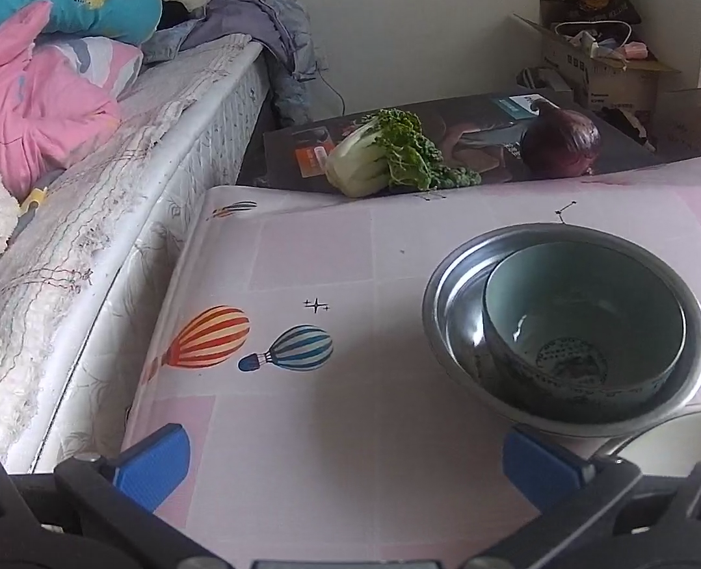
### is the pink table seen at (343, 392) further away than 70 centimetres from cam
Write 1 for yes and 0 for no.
0

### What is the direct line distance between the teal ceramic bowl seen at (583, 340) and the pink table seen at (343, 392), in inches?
Looks like 6.0 inches.

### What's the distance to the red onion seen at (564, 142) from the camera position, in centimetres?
Somewhere near 49.5 centimetres.

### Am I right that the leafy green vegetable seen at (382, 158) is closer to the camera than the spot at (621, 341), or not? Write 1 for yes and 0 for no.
0

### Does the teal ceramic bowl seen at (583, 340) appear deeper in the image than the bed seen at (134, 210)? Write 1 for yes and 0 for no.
0

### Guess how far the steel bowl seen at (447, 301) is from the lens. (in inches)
Roughly 10.7 inches from the viewpoint.

